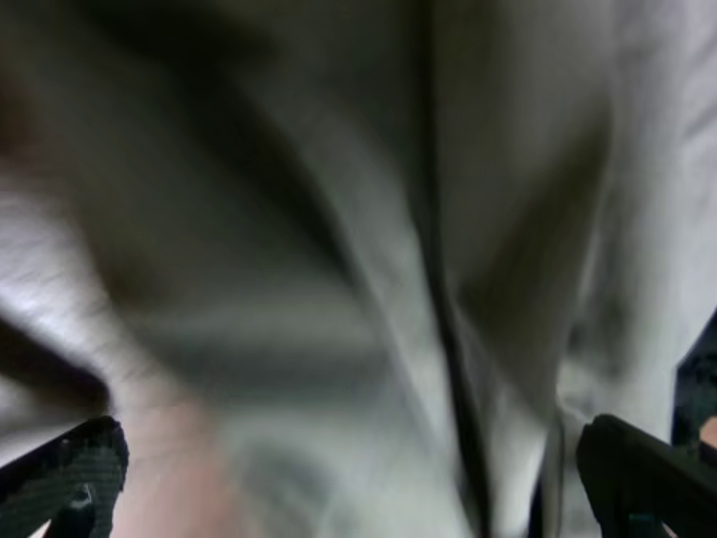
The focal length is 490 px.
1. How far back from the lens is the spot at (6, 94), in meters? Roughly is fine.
approx. 0.07 m
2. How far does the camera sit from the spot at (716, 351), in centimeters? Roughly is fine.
approx. 45 cm
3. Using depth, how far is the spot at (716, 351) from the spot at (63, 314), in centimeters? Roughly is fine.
approx. 54 cm
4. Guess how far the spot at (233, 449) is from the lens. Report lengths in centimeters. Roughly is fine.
approx. 13 cm
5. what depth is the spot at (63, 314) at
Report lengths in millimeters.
approx. 85 mm
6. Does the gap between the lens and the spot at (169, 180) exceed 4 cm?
yes
